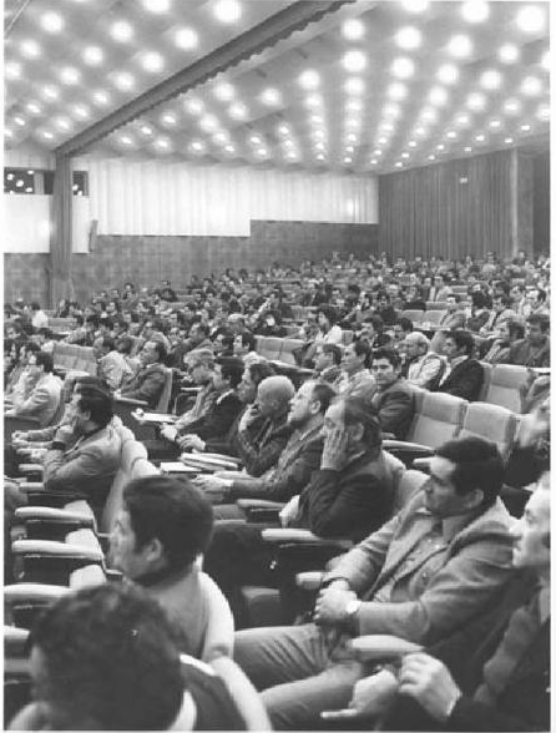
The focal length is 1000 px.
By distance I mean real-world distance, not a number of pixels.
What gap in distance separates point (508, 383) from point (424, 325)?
553 centimetres

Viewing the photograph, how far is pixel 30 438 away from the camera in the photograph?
6.29 meters

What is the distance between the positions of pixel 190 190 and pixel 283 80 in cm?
1087

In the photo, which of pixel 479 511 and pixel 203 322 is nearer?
pixel 479 511

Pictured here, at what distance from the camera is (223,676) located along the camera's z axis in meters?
2.02

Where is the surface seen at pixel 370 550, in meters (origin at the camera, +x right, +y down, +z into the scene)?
(0.29, 0.58, 3.16)

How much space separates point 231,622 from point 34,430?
177 inches

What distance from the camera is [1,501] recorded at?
308cm

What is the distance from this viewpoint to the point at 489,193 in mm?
24270

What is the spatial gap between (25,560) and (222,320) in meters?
9.87

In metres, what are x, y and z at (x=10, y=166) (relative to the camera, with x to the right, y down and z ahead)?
(-5.68, -4.25, 21.34)

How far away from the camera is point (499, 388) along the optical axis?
6577 mm

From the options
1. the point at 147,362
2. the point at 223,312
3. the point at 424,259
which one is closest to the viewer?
the point at 147,362

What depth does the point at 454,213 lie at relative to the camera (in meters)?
25.2

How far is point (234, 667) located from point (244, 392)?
12.1ft

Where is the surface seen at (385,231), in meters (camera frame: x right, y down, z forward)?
(2.94, -3.69, 27.42)

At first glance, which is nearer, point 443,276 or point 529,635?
point 529,635

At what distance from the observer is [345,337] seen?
10524 mm

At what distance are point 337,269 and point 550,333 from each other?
2080cm

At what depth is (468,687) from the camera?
94.5 inches

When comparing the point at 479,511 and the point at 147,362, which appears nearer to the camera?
the point at 479,511

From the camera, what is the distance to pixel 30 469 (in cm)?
504

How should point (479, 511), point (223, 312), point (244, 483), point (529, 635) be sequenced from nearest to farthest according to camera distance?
point (529, 635) → point (479, 511) → point (244, 483) → point (223, 312)
